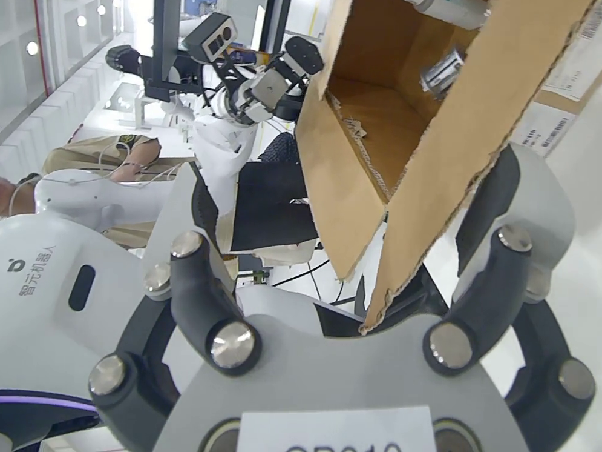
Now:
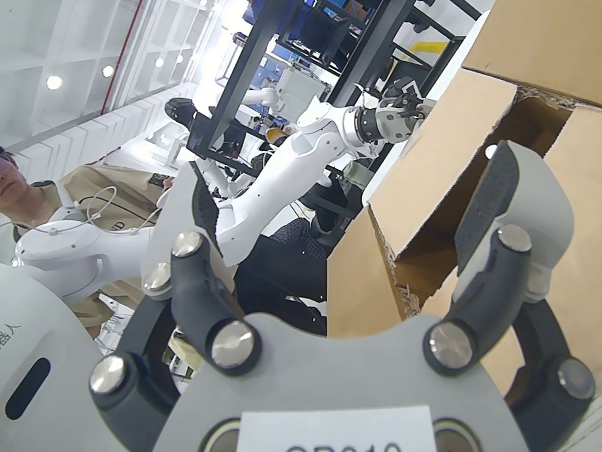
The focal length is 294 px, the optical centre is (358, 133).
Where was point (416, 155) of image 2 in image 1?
[339, 9]
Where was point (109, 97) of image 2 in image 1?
[46, 75]
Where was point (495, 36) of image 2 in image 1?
out of view
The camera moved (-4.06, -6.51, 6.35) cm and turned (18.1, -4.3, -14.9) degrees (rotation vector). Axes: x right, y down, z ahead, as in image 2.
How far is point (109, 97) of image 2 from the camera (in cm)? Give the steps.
Same point in image 1: (46, 75)
Lens distortion: too large to triangulate
Estimated depth ≈ 470.2 cm
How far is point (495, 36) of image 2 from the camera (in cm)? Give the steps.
Same point in image 1: out of view, so can't triangulate
Estimated depth ≈ 32.4 cm
